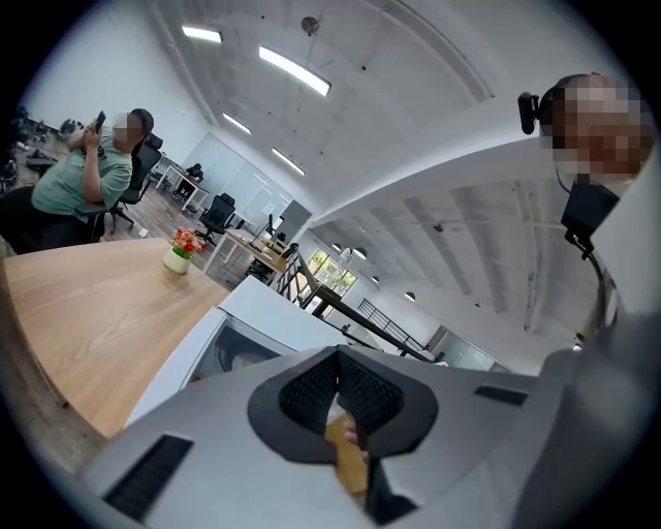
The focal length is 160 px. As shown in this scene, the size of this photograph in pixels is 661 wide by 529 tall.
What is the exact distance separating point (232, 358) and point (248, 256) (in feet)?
13.010

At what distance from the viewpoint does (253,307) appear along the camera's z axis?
1.189ft

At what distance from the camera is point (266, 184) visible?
4381mm

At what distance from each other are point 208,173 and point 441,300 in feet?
29.234

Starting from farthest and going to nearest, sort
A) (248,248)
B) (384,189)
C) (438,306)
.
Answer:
(438,306) → (248,248) → (384,189)

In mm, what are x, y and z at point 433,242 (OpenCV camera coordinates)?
(2541, -640, 3578)

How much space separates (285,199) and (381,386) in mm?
5416

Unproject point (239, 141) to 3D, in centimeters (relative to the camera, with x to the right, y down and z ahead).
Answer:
(-295.0, -394.6, 363.9)

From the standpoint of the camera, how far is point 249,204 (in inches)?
169.57

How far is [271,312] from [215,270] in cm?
264.6

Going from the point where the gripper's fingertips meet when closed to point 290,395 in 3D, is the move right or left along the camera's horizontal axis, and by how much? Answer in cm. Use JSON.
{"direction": "left", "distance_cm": 2.8}

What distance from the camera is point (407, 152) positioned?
2130mm

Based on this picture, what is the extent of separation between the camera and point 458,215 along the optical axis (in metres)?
2.456

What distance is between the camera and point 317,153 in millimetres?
3528

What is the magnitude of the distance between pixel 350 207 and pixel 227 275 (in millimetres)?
2430

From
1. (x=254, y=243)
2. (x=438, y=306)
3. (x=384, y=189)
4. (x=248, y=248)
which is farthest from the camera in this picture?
(x=438, y=306)

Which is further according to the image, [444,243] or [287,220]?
[287,220]

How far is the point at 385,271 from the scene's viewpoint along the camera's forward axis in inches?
253.92

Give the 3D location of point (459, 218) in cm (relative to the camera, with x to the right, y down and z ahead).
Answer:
(244.1, -95.2, 249.5)

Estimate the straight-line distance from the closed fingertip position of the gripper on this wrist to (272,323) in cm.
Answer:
30.8

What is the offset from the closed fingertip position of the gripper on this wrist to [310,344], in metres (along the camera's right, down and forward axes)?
(-0.071, 0.156, 0.286)

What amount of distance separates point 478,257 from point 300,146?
527.1 cm

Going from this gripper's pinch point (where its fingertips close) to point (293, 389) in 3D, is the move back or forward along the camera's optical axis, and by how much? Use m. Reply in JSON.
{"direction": "back", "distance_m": 0.048}

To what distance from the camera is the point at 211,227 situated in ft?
8.337

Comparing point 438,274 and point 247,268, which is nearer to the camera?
point 247,268

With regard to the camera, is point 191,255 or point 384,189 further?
point 384,189

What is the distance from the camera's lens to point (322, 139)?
3.019 metres
